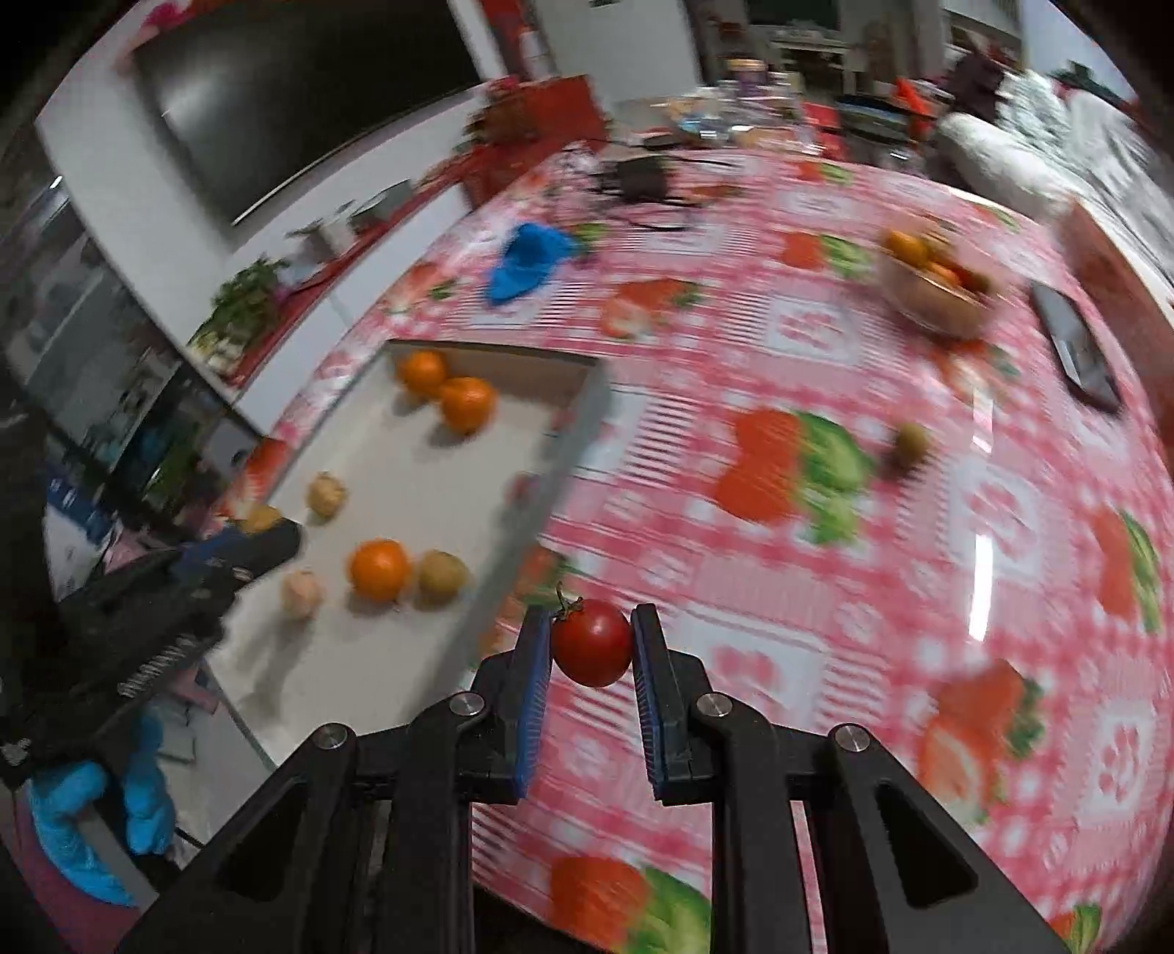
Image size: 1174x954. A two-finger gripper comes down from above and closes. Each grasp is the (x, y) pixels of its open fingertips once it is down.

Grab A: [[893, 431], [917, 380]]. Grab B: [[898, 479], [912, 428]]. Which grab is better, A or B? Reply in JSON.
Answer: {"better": "B", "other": "finger_hits_object"}

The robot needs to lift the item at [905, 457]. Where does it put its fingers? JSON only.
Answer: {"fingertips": [[875, 441], [936, 459]]}

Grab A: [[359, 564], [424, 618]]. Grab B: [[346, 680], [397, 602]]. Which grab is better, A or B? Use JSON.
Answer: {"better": "A", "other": "finger_hits_object"}

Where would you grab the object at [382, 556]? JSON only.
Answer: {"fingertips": [[368, 623], [420, 539]]}

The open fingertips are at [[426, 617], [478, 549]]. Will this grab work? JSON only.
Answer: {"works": true}

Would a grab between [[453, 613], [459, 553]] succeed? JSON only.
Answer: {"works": true}

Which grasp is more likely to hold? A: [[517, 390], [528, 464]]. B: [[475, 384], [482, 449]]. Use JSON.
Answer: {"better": "B", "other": "misses"}

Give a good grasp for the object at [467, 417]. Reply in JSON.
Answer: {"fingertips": [[431, 427], [519, 405]]}

